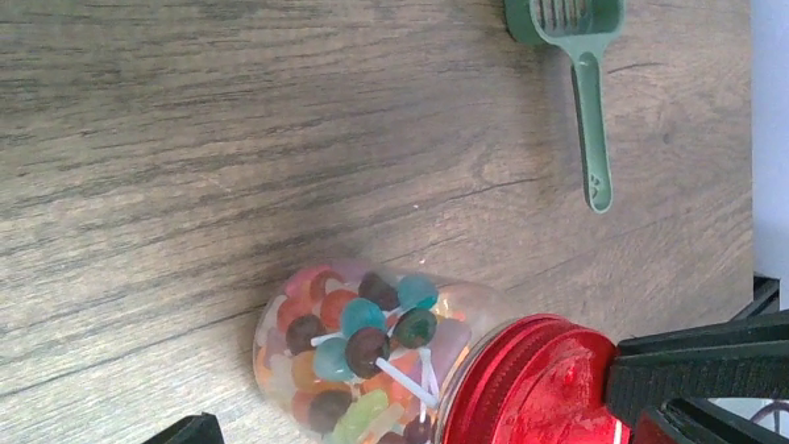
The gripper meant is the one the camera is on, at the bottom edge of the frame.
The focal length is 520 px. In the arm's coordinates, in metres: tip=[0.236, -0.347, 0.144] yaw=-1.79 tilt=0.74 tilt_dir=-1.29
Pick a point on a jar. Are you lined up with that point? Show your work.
Jar: pixel (455, 402)
Where the gripper would land if lowered vertically: (210, 318)
Offset right in the picture ≈ 0.020 m
Offset up in the picture ≈ -0.003 m
Picture right, in the arm's axes = (cos(yaw), sin(yaw)) = (cos(-1.79), sin(-1.79)) = (-0.217, -0.976)
Picture up, in the arm's axes = (-sin(yaw), cos(yaw)) = (0.976, -0.217)
Move = offset right * picture right + offset up * picture up = 0.020 * (-0.217, -0.976) + (-0.003) * (0.976, -0.217) = (-0.007, -0.019) m
Target = tip + move = (0.236, -0.347) + (-0.007, -0.019) = (0.229, -0.366) m
Length of the move = sqrt((-0.007)^2 + (-0.019)^2) = 0.02025 m
Lined up (within 0.02 m)? 0.02025 >= 0.02, so no
